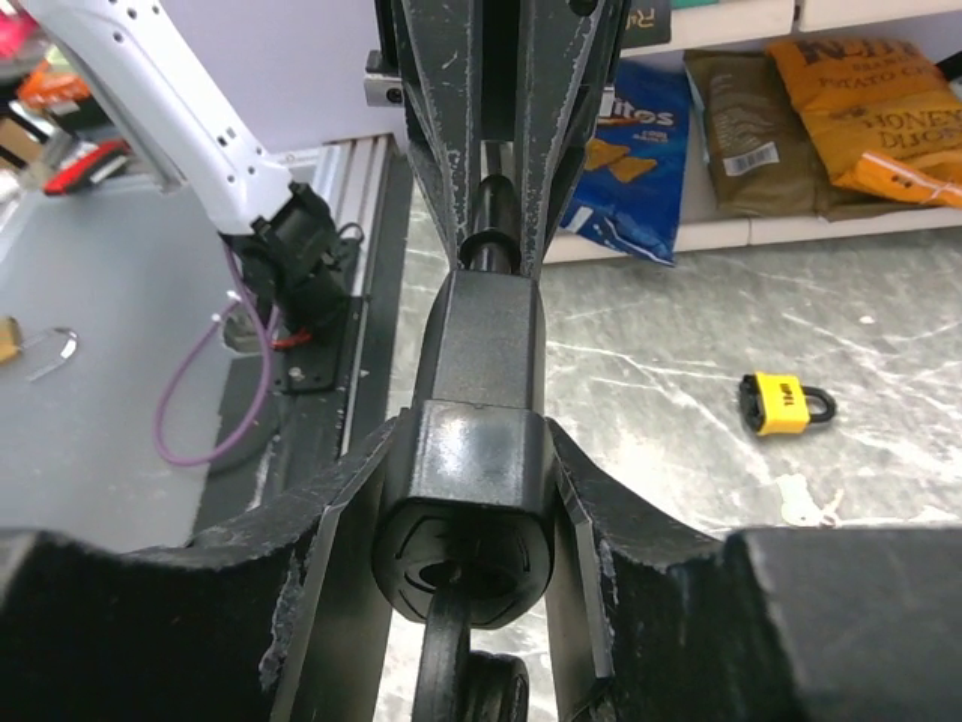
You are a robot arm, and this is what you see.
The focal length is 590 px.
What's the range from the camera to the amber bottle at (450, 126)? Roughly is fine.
I don't see an amber bottle.
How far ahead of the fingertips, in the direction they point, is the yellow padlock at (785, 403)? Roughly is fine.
0.18 m
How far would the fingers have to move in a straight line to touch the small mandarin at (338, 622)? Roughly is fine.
The camera can't see the small mandarin from here.
